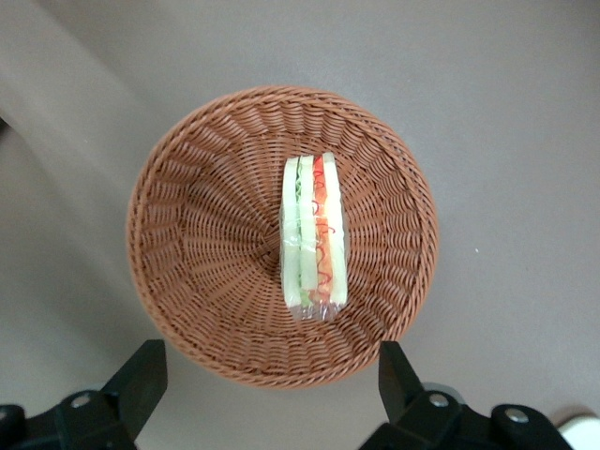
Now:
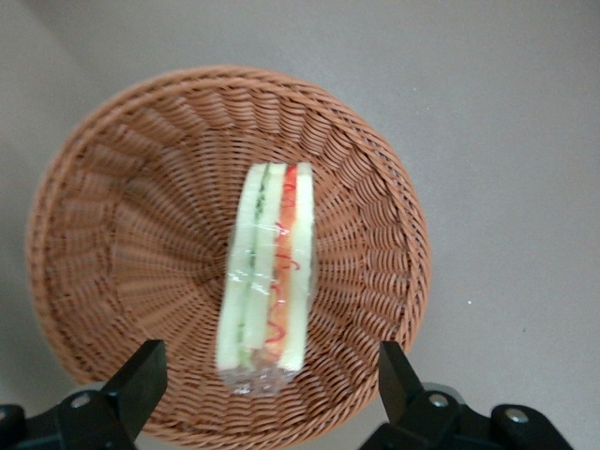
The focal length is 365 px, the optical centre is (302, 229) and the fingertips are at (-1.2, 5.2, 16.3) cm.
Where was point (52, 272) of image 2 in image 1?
[146, 261]
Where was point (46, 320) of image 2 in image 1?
[147, 298]
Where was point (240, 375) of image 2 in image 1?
[304, 308]
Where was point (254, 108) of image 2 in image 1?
[283, 115]
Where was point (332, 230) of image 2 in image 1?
[355, 203]
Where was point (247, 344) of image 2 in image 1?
[306, 287]
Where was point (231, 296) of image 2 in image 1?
[288, 256]
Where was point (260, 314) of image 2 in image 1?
[311, 266]
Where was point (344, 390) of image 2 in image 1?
[380, 329]
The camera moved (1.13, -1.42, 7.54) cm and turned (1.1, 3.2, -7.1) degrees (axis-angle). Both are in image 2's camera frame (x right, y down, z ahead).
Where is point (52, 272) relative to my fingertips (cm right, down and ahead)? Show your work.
Same point in image 1: (146, 261)
Lens distortion: small
Corrected for the turn = (146, 261) rotated by (-1.1, -3.2, 7.1) degrees = (118, 248)
Shift in x = 118 - 52 = 66 px
Pixels from centre = 118 - 302 = -184 px
Depth = (focal length * move right - pixels from centre * move ahead) / shift = (365 * 1.13 - (-184) * 7.54) / 66 = (412.45 - (-1387.36)) / 66 = 1799.81 / 66 = 27.3 cm
Right of the camera: about -18.9 cm
Down from the camera: about 3.2 cm
From the fingertips = (right, down, depth) - fingertips = (-18.9, 3.2, 27.3) - (-1.2, 5.2, 16.3) = (-17.7, -2.0, 11.0) cm
Between the fingers? no
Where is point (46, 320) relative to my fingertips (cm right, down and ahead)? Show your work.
Same point in image 1: (147, 298)
Lens distortion: small
Corrected for the turn = (147, 298) rotated by (-1.1, -3.2, 7.1) degrees = (114, 286)
Shift in x = 114 - 46 = 68 px
Pixels from centre = 114 - 302 = -188 px
Depth = (focal length * move right - pixels from centre * move ahead) / shift = (365 * 1.13 - (-188) * 7.54) / 68 = (412.45 - (-1417.52)) / 68 = 1829.97 / 68 = 26.9 cm
Right of the camera: about -19.1 cm
Down from the camera: about 6.7 cm
From the fingertips = (right, down, depth) - fingertips = (-19.1, 6.7, 26.9) - (-1.2, 5.2, 16.3) = (-17.9, 1.5, 10.6) cm
Between the fingers? no
